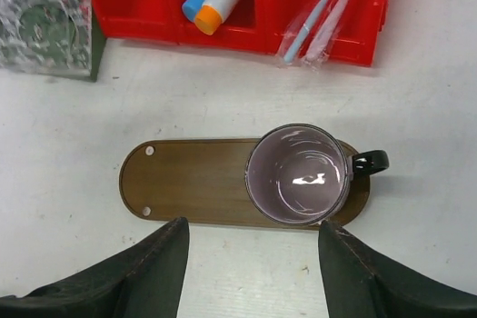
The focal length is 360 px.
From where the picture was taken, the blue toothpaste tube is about 0.412 metres away.
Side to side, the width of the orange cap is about 0.027 metres.
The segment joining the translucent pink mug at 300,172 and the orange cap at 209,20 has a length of 0.197 metres.
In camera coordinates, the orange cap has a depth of 0.397 metres.
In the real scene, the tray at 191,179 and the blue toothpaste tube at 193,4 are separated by 0.203 metres, point to point.
